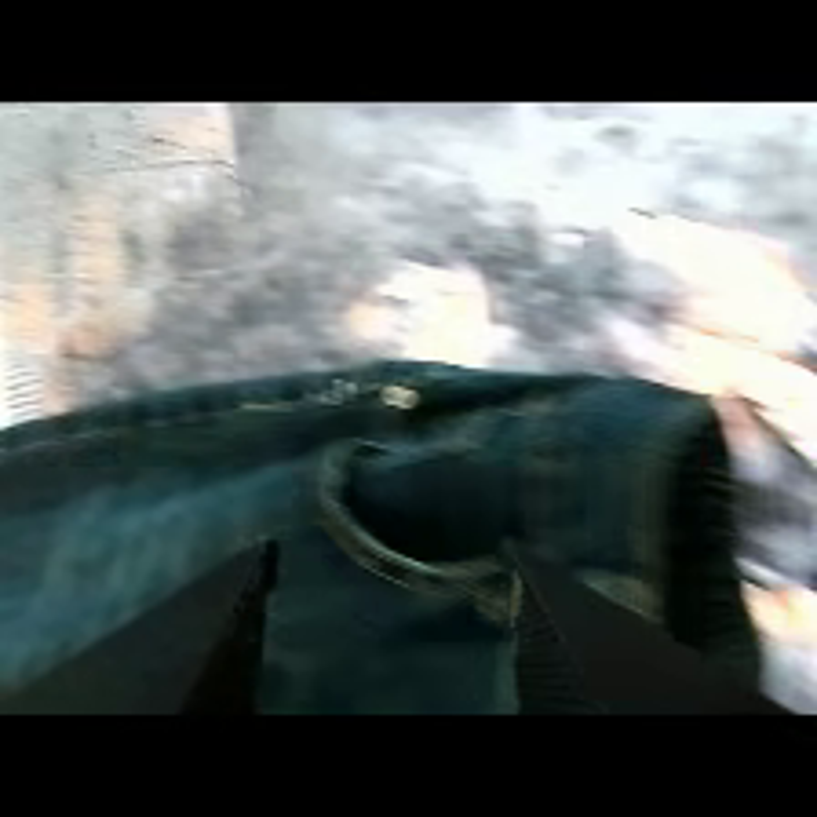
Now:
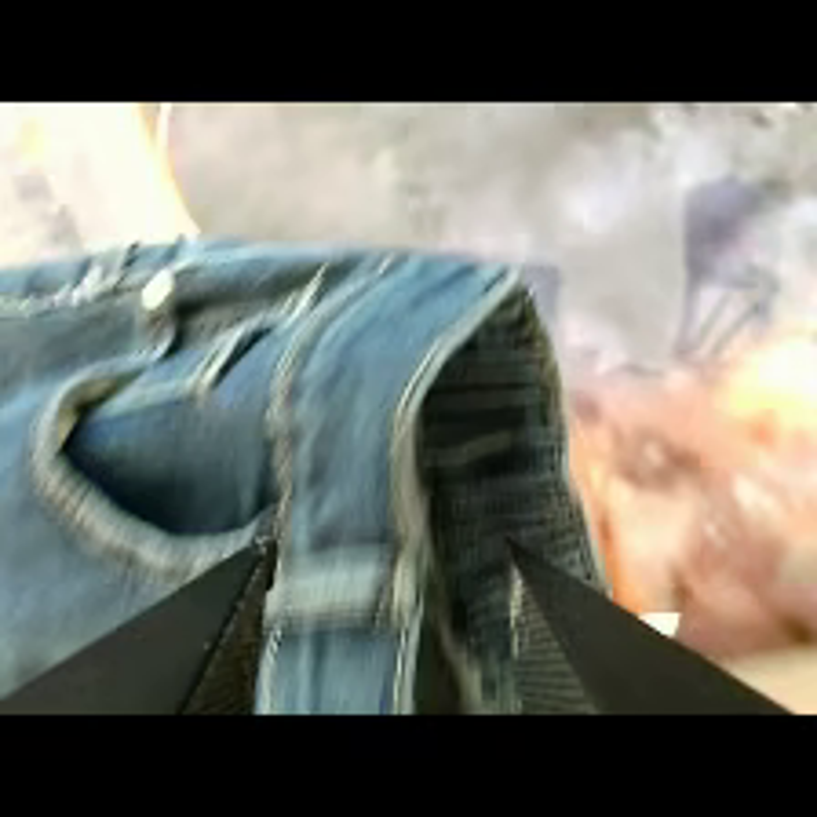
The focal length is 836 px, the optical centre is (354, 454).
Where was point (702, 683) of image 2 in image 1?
on the gripper
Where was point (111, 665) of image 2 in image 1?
on the gripper
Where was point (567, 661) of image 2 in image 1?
on the gripper
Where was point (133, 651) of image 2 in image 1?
on the gripper
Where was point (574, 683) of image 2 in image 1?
on the gripper
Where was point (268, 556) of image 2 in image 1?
on the gripper
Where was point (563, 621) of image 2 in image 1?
on the gripper
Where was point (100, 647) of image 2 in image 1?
on the gripper
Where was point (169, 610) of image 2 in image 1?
on the gripper
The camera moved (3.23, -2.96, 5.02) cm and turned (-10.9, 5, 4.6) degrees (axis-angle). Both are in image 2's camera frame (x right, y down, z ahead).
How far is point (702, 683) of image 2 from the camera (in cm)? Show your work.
Match in image 1: it moves with the camera, so can't triangulate
Depth ≈ 10.7 cm
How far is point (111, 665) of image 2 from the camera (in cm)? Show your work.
Match in image 1: it moves with the camera, so can't triangulate
Depth ≈ 11.1 cm
